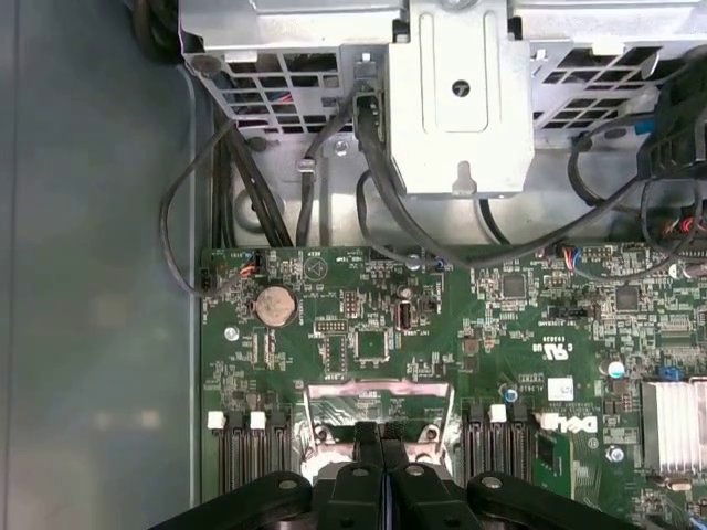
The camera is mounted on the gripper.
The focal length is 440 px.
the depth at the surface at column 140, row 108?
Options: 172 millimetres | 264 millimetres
172 millimetres
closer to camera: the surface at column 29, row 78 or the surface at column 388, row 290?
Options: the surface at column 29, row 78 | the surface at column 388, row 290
the surface at column 29, row 78
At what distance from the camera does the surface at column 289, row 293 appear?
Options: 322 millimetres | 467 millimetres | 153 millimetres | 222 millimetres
222 millimetres
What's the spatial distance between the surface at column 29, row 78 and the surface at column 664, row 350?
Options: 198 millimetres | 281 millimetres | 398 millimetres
281 millimetres
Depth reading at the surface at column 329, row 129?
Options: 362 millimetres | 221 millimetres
221 millimetres
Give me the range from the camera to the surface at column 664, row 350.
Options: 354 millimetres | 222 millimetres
222 millimetres
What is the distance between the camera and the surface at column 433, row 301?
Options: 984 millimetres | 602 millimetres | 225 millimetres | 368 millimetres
225 millimetres
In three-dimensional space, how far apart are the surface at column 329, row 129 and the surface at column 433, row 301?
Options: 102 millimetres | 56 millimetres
102 millimetres
